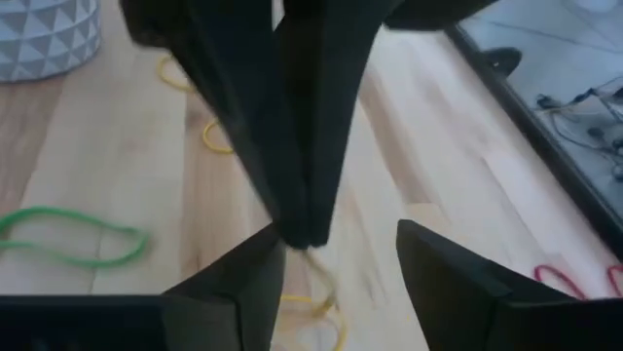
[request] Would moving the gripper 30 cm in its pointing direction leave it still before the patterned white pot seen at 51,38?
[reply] No.
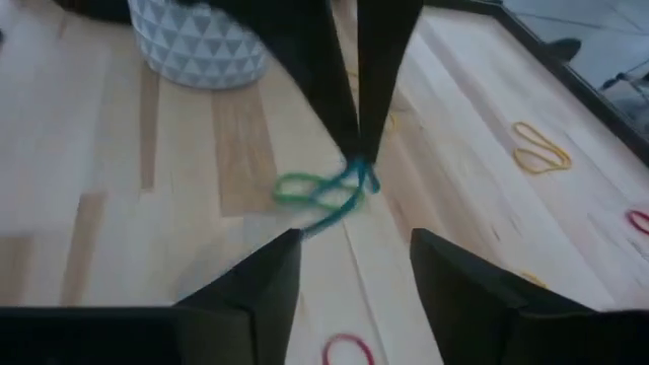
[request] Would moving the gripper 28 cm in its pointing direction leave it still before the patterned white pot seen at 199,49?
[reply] No.
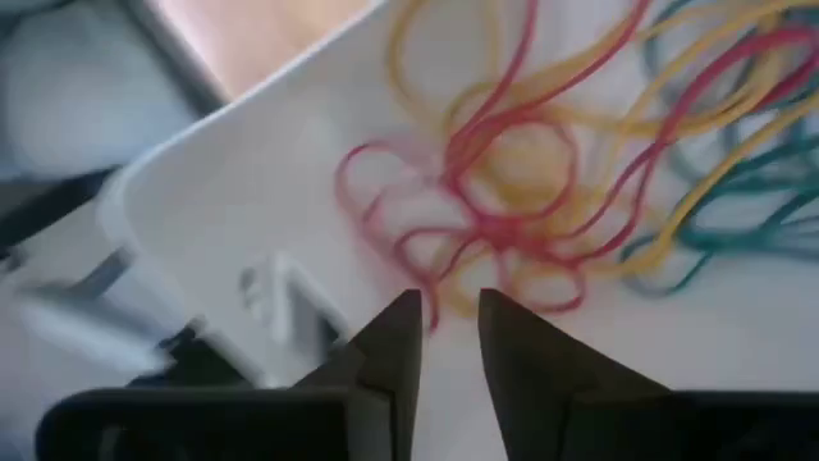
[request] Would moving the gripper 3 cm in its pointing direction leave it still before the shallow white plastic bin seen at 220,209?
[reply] No.
